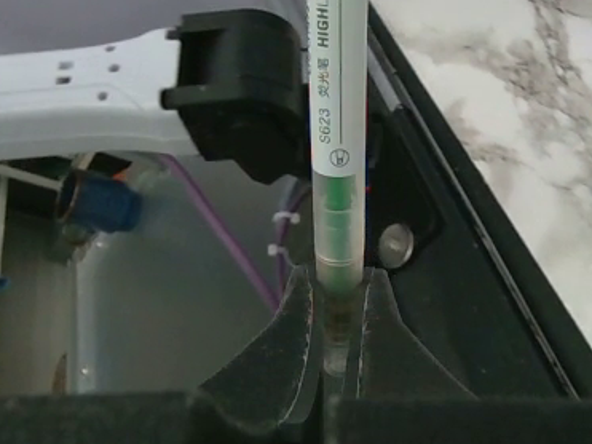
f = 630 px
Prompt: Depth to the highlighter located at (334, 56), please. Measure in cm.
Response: ~10 centimeters

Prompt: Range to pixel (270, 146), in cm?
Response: ~37 centimeters

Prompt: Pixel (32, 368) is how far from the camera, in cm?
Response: ~235 centimeters

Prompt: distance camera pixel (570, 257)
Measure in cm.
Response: ~30 centimeters

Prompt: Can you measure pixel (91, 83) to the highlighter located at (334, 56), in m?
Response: ~0.29 meters

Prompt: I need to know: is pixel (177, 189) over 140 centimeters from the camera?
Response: No

